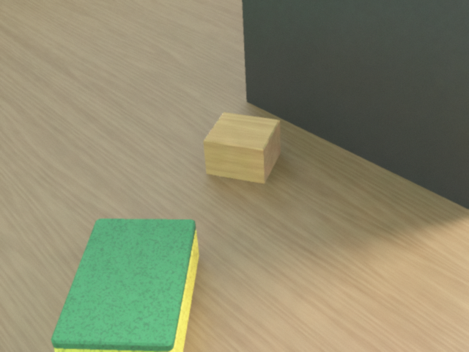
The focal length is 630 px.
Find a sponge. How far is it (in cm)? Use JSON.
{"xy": [131, 288], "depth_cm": 32.6}
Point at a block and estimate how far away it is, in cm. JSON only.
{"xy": [242, 147], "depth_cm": 42.5}
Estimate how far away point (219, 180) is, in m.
0.445
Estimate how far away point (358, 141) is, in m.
0.452
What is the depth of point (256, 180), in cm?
43.8
